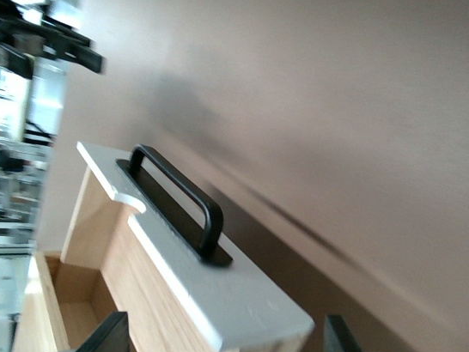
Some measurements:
what's the in-plane offset to the handle near (202, 241) from the tool tip's line
Round it. left by 1 in, up by 1 in
How far in the gripper's pointing direction does the handle near (202, 241) lie beyond the fingertips? Round it. approx. 3 in
